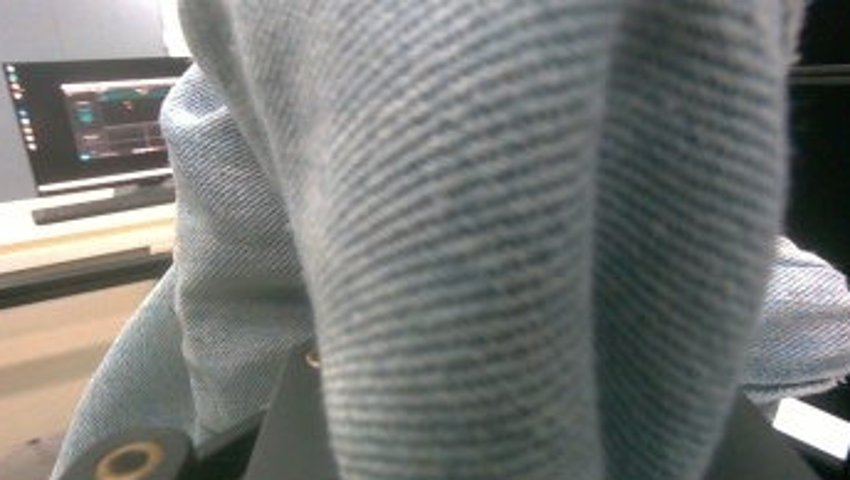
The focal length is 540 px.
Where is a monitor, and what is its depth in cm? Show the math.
Position in the image: (87, 102)
Opposite edges: (96, 60), (100, 186)
Apparent size = sqrt((100 - 96)^2 + (186 - 60)^2) = 126 px
True size: about 34.3 cm
Depth = focal length * true size / apparent size = 540 * 34.3 / 126 = 147.0 cm
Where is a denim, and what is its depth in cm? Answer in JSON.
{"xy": [473, 120], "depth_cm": 4.9}
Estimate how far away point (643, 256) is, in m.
0.056
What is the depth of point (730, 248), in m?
0.054
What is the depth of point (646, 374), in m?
0.058
